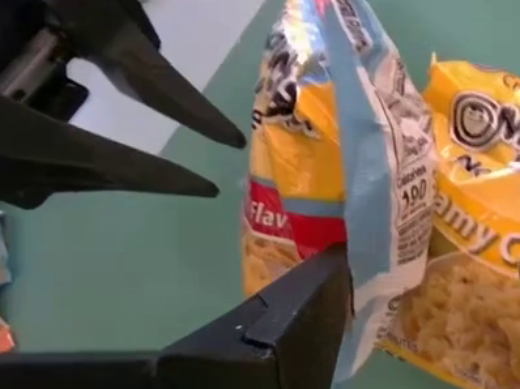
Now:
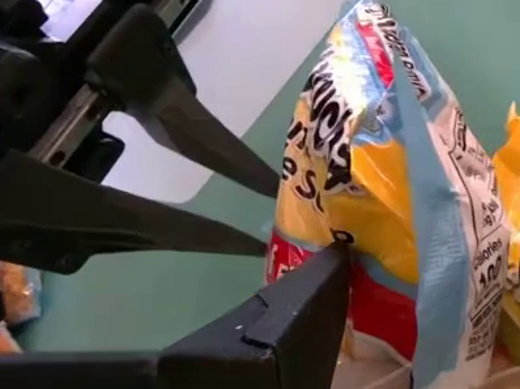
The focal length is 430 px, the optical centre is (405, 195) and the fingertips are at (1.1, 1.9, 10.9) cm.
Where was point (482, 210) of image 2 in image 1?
[404, 140]
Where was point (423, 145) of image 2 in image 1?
[354, 84]
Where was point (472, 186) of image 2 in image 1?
[401, 122]
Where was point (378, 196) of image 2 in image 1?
[320, 127]
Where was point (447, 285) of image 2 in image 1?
[373, 199]
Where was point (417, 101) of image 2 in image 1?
[355, 50]
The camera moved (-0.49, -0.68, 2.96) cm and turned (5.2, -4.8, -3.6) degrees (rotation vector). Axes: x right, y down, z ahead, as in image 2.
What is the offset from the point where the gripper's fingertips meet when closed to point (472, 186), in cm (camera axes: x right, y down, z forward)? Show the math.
Same point in image 1: (401, 122)
Lens distortion: small
With the camera's turn undone = (401, 122) rotated by (-5.2, 4.8, 3.6) degrees = (440, 163)
Shift in x = 440 - 472 = -32 px
Pixels from centre = 440 - 405 = 35 px
Depth = (focal length * move right - pixels from centre * move ahead) / shift = (430 * (-0.49) - 35 * 2.96) / (-32) = (-210.7 - 103.6) / (-32) = -314.3 / (-32) = 9.8 cm
Right of the camera = (x - centre x) * depth / focal length = (472 - 405) * 9.8 / 430 = 1.5 cm
Down from the camera = (y - centre y) * depth / focal length = (186 - 195) * 9.8 / 430 = -0.2 cm
Offset = (right, down, depth) - fingertips = (1.5, -0.2, 9.8) - (1.1, 1.9, 10.9) = (0.4, -2.1, -1.1) cm
Between the fingers? no
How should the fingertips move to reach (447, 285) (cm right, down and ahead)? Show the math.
Same point in image 1: (373, 199)
Lens distortion: small
With the camera's turn undone = (373, 199) rotated by (-5.2, 4.8, 3.6) degrees = (408, 237)
Shift in y = 237 - 285 = -48 px
Pixels from centre = 237 - 195 = 42 px
Depth = (focal length * move down - pixels from centre * move ahead) / shift = (430 * (-0.68) - 42 * 2.96) / (-48) = (-292.4 - 124.32) / (-48) = -416.72 / (-48) = 8.7 cm
Right of the camera = (x - centre x) * depth / focal length = (447 - 405) * 8.7 / 430 = 0.8 cm
Down from the camera = (y - centre y) * depth / focal length = (285 - 195) * 8.7 / 430 = 1.8 cm
Offset = (right, down, depth) - fingertips = (0.8, 1.8, 8.7) - (1.1, 1.9, 10.9) = (-0.3, -0.1, -2.2) cm
Between the fingers? yes
